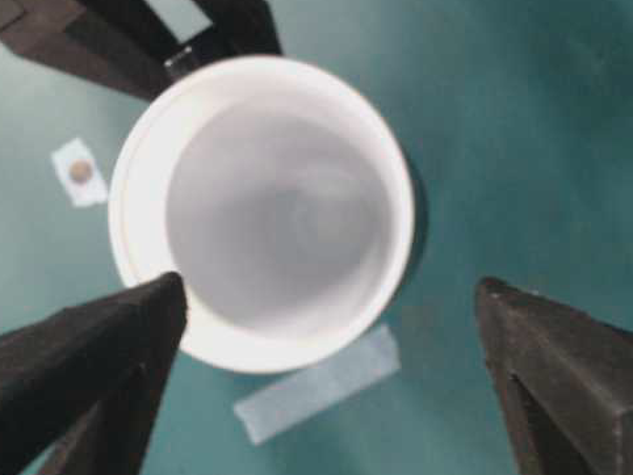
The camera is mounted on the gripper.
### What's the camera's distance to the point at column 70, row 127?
37.4 cm

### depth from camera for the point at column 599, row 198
31.9 cm

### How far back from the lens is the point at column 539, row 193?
32.5 cm

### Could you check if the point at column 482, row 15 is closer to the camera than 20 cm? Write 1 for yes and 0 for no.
0

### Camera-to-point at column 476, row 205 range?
33.0 cm

